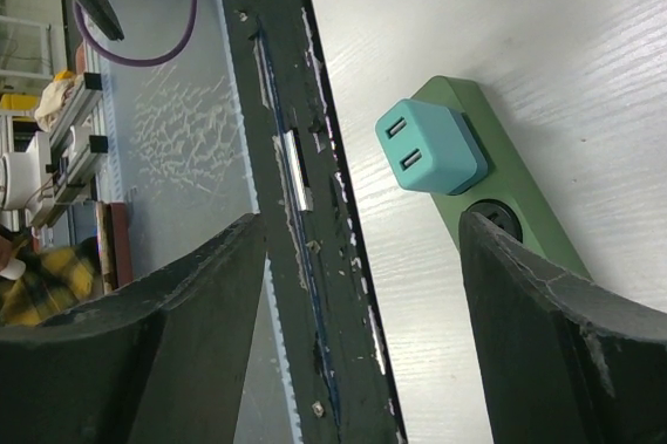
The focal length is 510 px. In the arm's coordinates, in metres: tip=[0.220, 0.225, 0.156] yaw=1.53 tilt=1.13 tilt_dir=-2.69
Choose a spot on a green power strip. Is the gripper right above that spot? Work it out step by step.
Green power strip: pixel (508, 186)
Where the gripper would land: (573, 204)
Gap right in the image ~ -0.021 m
Gap up in the image ~ 0.009 m
Image right, in the arm's axes = (cos(yaw), sin(yaw)) = (cos(1.53), sin(1.53)) = (0.041, 0.999)
Image up, in the arm's axes = (-sin(yaw), cos(yaw)) = (-0.999, 0.041)
Move = gap right * image right + gap up * image up = -0.021 * (0.041, 0.999) + 0.009 * (-0.999, 0.041) = (-0.010, -0.021) m
New position = tip + move = (0.220, 0.225) + (-0.010, -0.021) = (0.210, 0.204) m
Distance to move = sqrt((-0.010)**2 + (-0.021)**2) = 0.023 m
Lined up (within 0.02 m)? 0.023 >= 0.02, so no
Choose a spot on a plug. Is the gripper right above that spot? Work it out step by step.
Plug: pixel (439, 163)
Where the gripper would land: (573, 204)
Gap right in the image ~ -0.029 m
Gap up in the image ~ 0.020 m
Image right, in the arm's axes = (cos(yaw), sin(yaw)) = (cos(1.53), sin(1.53)) = (0.041, 0.999)
Image up, in the arm's axes = (-sin(yaw), cos(yaw)) = (-0.999, 0.041)
Move = gap right * image right + gap up * image up = -0.029 * (0.041, 0.999) + 0.020 * (-0.999, 0.041) = (-0.021, -0.028) m
New position = tip + move = (0.220, 0.225) + (-0.021, -0.028) = (0.199, 0.197) m
Distance to move = sqrt((-0.021)**2 + (-0.028)**2) = 0.035 m
Lined up (within 0.02 m)? 0.035 >= 0.02, so no
